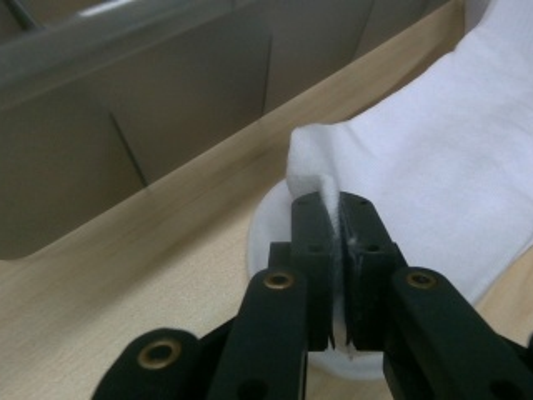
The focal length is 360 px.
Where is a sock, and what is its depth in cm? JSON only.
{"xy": [482, 154], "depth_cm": 15.2}
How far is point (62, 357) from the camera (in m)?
0.115
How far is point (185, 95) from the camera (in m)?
0.115
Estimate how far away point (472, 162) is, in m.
0.149
